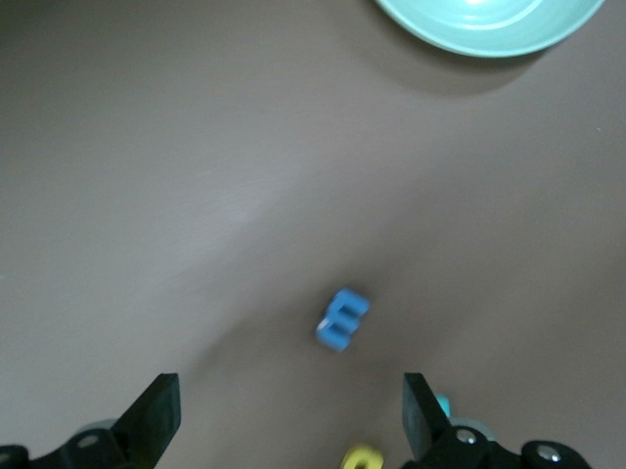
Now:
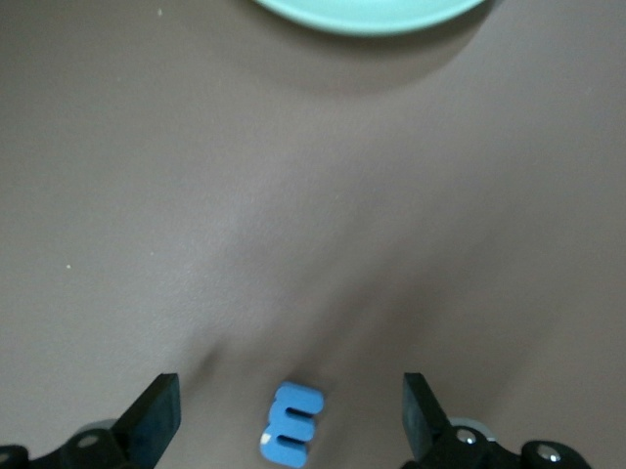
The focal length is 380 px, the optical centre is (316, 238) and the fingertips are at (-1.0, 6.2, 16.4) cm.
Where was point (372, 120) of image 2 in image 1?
[443, 116]
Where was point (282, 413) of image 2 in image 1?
[336, 310]
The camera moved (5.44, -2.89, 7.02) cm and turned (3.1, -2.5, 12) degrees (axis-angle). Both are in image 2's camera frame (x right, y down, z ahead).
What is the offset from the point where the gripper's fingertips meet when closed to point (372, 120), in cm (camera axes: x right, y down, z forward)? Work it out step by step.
Match in image 1: (443, 116)
Lens distortion: small
With the camera's turn undone = (443, 116) rotated by (-3.1, 2.5, -12) degrees = (433, 111)
Shift in x = 433 - 372 = 61 px
Pixels from centre = 433 - 316 = 117 px
Depth = (focal length * move right - pixels from centre * move ahead) / shift = (380 * 5.44 - 117 * 7.02) / 61 = (2067.2 - 821.34) / 61 = 1245.86 / 61 = 20.4 cm
Right of the camera = (x - centre x) * depth / focal length = (372 - 316) * 20.4 / 380 = 3.0 cm
Down from the camera = (y - centre y) * depth / focal length = (120 - 238) * 20.4 / 380 = -6.3 cm
From the fingertips = (right, down, depth) - fingertips = (3.0, -6.3, 20.4) - (-1.0, 6.2, 16.4) = (4.0, -12.5, 4.0) cm
Would closing now pinch that exact spot? no
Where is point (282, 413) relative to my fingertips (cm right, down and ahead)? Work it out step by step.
Match in image 1: (336, 310)
Lens distortion: small
With the camera's turn undone = (336, 310) rotated by (-3.1, 2.5, -12) degrees = (370, 324)
Shift in y = 324 - 413 = -89 px
Pixels from centre = 324 - 238 = 86 px
Depth = (focal length * move down - pixels from centre * move ahead) / shift = (380 * (-2.89) - 86 * 7.02) / (-89) = (-1098.2 - 603.72) / (-89) = -1701.92 / (-89) = 19.1 cm
Right of the camera = (x - centre x) * depth / focal length = (282 - 316) * 19.1 / 380 = -1.7 cm
Down from the camera = (y - centre y) * depth / focal length = (413 - 238) * 19.1 / 380 = 8.8 cm
From the fingertips = (right, down, depth) - fingertips = (-1.7, 8.8, 19.1) - (-1.0, 6.2, 16.4) = (-0.7, 2.6, 2.7) cm
Would closing now pinch that exact spot? no
